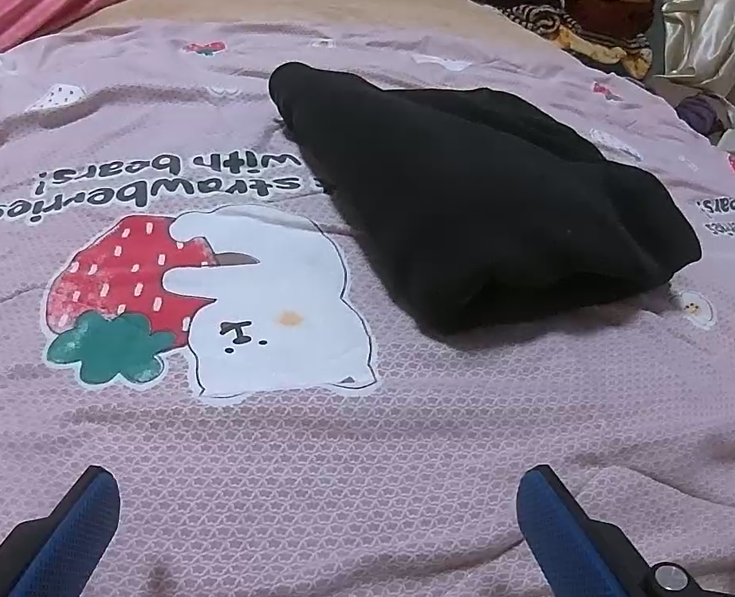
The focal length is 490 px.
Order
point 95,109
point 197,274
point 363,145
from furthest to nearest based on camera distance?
point 95,109 > point 363,145 > point 197,274

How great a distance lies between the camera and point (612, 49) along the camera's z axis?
1.56m

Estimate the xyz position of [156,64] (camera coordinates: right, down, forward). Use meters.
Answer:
(-0.213, -0.252, 0.441)

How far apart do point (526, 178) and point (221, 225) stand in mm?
164

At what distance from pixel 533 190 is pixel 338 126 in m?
0.12

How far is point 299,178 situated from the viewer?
1.009 feet

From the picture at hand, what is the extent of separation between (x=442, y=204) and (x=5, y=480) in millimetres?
207

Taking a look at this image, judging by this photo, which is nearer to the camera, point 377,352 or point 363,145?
point 377,352

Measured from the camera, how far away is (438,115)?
28.1 cm

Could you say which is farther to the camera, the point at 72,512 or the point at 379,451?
the point at 379,451

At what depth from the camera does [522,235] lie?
208 mm

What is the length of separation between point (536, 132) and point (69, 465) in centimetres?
33.6

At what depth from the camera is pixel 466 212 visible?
209 millimetres

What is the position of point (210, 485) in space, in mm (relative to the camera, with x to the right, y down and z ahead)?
(-51, 61, 147)

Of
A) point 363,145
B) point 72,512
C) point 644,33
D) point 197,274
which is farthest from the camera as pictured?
point 644,33

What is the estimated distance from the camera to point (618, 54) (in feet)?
5.17

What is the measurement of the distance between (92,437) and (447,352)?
0.15m

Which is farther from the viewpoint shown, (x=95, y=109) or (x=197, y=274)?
(x=95, y=109)

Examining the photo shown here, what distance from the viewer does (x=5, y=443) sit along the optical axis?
139 millimetres

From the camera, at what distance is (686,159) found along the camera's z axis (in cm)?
54.6

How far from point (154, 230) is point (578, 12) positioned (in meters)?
1.88

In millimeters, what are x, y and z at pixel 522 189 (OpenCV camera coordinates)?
(73, -52, 220)

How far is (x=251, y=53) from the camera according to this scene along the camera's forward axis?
525mm
